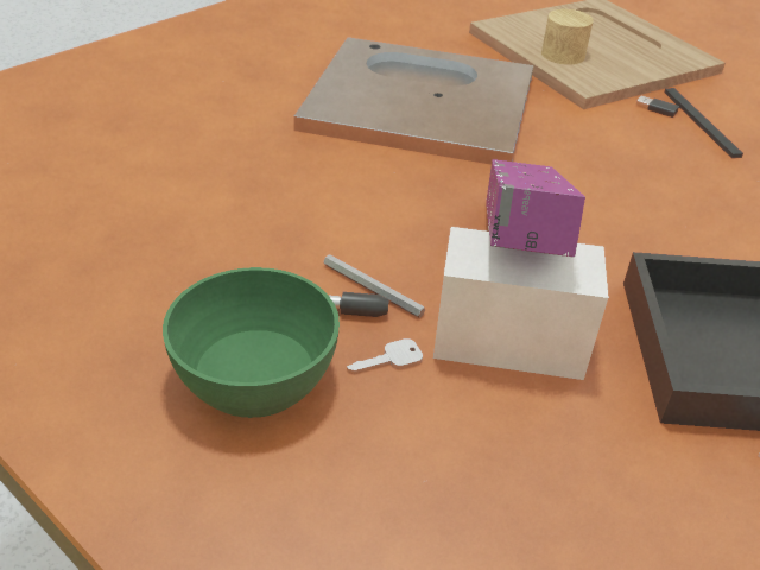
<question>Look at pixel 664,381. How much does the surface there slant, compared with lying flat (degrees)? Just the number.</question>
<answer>89</answer>
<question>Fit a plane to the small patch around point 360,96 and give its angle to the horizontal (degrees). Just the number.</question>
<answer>0</answer>
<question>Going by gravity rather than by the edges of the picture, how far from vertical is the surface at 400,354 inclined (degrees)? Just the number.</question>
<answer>90</answer>
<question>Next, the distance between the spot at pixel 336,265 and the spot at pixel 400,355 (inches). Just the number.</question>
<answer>3.6</answer>
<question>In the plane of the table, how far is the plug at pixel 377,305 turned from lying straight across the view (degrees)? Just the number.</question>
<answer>4</answer>
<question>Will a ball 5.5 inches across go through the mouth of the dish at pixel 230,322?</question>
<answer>No</answer>
